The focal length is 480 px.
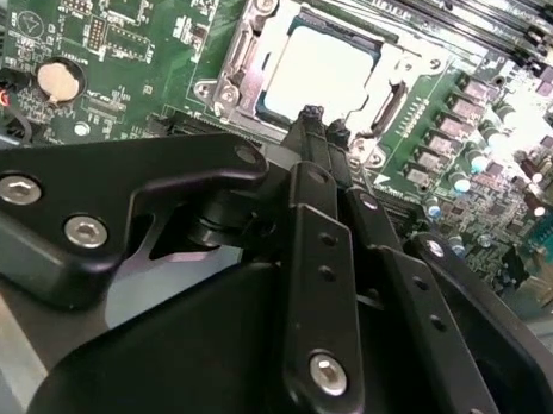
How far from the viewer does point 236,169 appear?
105mm

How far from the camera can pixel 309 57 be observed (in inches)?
8.07

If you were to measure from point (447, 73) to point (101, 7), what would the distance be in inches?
6.32

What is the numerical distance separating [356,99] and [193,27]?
0.081 metres

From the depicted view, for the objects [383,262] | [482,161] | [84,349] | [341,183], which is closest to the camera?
[84,349]

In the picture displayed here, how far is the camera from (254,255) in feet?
0.359

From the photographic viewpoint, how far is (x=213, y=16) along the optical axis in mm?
206

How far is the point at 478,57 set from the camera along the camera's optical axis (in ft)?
0.686

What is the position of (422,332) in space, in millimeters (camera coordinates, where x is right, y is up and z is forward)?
(24, -21, 79)

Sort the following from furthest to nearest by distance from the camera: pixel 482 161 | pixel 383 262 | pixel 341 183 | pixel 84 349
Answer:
1. pixel 482 161
2. pixel 341 183
3. pixel 383 262
4. pixel 84 349

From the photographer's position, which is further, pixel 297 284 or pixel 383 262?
pixel 383 262

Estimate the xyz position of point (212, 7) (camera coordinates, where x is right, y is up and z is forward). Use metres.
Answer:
(-0.028, 0.088, 0.203)

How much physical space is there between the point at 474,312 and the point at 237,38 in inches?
6.06

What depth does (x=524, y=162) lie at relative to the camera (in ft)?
0.780

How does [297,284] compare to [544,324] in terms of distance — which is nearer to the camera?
[297,284]

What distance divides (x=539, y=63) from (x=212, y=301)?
18.5cm

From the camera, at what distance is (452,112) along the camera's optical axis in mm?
221

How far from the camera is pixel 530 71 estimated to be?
198 millimetres

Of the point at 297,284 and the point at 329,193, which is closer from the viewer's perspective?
the point at 297,284

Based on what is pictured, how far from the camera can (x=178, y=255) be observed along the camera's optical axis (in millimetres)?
105

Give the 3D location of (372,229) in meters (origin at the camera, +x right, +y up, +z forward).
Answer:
(0.022, -0.005, 0.111)
